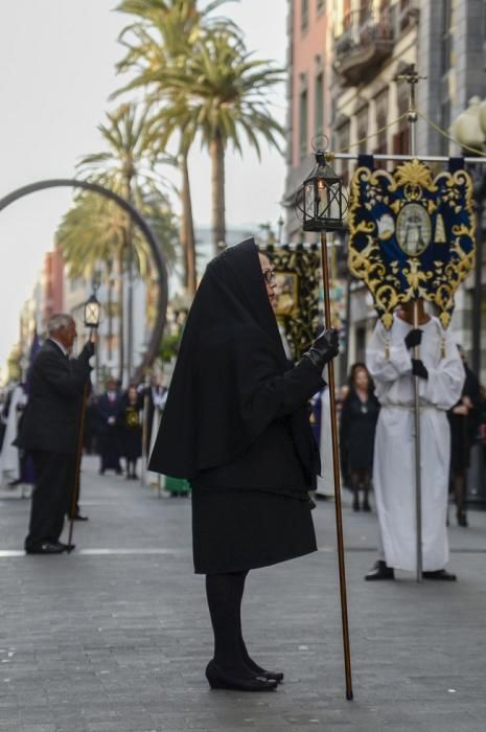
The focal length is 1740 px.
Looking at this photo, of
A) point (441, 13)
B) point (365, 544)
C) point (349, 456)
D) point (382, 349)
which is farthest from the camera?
point (441, 13)

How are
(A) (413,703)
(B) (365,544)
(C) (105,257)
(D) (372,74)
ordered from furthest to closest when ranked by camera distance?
(C) (105,257) → (D) (372,74) → (B) (365,544) → (A) (413,703)

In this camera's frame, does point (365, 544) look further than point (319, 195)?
Yes

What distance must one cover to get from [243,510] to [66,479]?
710 centimetres

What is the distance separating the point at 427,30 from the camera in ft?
109

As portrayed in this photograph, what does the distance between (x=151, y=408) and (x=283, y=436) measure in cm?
2208

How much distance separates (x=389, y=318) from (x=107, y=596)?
112 inches

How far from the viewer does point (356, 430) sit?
21438 mm

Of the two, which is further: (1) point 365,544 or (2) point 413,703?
(1) point 365,544

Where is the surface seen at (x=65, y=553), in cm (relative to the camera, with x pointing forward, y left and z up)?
(1389, 142, -150)

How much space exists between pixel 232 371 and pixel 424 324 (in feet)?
16.5

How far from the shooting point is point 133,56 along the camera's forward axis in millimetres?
46750

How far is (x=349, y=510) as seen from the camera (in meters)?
21.0

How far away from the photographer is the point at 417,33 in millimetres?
34344

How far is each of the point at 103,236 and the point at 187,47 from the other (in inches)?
1051

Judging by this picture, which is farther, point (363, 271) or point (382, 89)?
point (382, 89)

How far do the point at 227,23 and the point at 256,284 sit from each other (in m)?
39.5

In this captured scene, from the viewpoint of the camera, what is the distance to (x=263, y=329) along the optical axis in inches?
281

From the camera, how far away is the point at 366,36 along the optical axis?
37625 mm

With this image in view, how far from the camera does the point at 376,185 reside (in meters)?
12.4

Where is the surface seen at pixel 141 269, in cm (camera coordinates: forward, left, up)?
(7731, 451, 430)

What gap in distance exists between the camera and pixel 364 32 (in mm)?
37750

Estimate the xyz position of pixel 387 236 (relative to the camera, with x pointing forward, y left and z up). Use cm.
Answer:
(1236, -103, 92)
